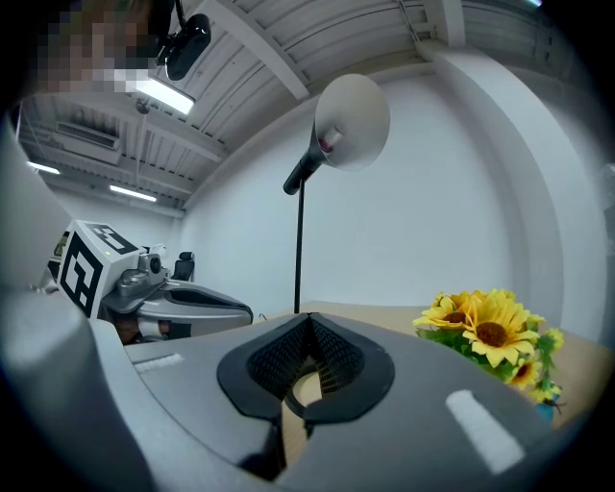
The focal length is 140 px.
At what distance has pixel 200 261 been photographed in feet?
7.13

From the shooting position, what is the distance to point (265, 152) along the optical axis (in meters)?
1.55

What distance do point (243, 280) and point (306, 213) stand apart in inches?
39.07

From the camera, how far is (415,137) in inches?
30.83

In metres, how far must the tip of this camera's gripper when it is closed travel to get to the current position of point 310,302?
0.85

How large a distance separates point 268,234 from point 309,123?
4.050 ft

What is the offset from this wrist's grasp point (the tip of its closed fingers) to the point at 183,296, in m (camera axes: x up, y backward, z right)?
(-0.005, -0.016, -0.129)

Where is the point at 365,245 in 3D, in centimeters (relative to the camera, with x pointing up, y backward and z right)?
(-1.4, -88.3, 36.1)

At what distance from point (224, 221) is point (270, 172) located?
965mm

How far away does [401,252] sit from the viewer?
77.2cm

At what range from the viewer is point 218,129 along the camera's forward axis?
1749 millimetres

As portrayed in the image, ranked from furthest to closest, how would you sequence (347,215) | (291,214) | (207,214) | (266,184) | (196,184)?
(196,184) → (207,214) → (266,184) → (291,214) → (347,215)

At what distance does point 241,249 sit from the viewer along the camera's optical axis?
154.1 centimetres

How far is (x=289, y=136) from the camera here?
1.38 metres

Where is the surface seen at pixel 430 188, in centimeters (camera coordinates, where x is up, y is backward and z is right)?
(34.2, -72.2, 76.1)

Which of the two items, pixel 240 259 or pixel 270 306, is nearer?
pixel 270 306

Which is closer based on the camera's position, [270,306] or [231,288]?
[270,306]

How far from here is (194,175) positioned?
277.1 centimetres

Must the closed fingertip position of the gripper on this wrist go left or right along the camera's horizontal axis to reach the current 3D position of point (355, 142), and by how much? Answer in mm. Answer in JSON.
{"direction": "right", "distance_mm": 86}

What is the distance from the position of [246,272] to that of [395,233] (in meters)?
1.41

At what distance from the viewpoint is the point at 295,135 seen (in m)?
1.33

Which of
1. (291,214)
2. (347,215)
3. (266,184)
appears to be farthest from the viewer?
(266,184)

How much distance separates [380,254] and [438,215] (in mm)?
433

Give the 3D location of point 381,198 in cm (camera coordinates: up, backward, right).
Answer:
(29.4, -86.9, 48.0)

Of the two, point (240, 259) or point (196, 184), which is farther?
point (196, 184)

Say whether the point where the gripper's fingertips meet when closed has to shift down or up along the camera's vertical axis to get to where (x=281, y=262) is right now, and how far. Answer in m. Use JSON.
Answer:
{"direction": "down", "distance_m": 0.115}

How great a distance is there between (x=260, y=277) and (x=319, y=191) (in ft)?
3.10
